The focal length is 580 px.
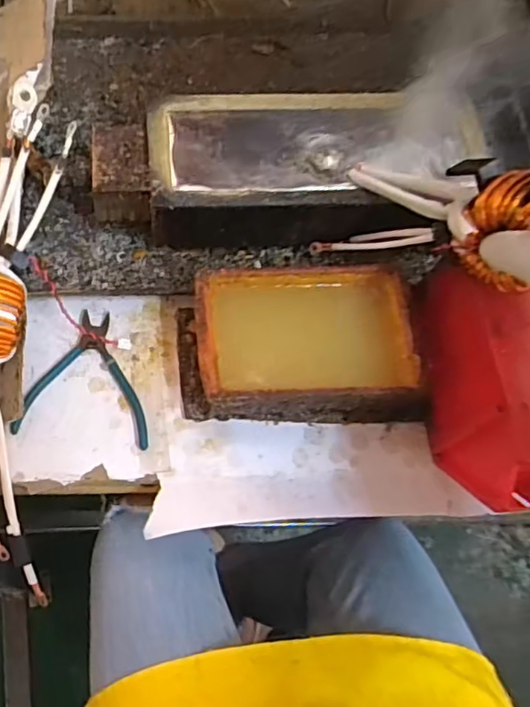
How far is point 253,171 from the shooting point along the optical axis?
60.0 cm

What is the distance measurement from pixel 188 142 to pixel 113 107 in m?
0.182

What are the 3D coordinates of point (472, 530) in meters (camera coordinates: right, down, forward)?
(0.478, 0.436, 1.520)

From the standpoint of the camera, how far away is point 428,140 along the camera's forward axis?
663mm

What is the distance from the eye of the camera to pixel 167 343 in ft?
1.942

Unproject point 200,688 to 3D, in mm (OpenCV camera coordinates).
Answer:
(-58, 284, 475)

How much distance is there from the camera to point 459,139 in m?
0.674

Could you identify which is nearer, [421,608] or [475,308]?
[475,308]

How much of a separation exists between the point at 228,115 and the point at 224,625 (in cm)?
51.1

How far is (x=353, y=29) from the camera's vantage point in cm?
82.1

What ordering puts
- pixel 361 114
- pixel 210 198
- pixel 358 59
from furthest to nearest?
pixel 358 59, pixel 361 114, pixel 210 198

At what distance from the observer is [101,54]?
74.8cm

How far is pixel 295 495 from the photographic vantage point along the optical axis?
1.786 ft

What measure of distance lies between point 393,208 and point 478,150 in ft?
0.451

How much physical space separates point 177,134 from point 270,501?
1.230 ft

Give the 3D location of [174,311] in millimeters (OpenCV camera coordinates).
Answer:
(-100, -43, 607)

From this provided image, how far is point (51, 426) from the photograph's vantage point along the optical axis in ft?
1.732

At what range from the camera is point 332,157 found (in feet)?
2.059

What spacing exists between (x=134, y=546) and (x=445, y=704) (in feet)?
0.999

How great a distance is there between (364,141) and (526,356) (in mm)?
265

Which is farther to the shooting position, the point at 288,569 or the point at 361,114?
the point at 288,569

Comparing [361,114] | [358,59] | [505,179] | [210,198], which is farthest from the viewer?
[358,59]

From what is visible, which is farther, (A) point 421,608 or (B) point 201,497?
(A) point 421,608
